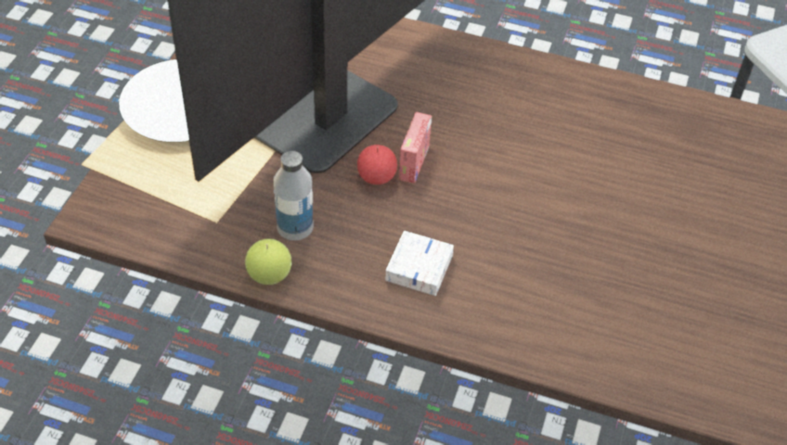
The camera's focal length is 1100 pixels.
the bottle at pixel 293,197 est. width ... 0.05 metres
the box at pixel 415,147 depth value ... 1.70 metres
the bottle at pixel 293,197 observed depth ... 1.59 metres
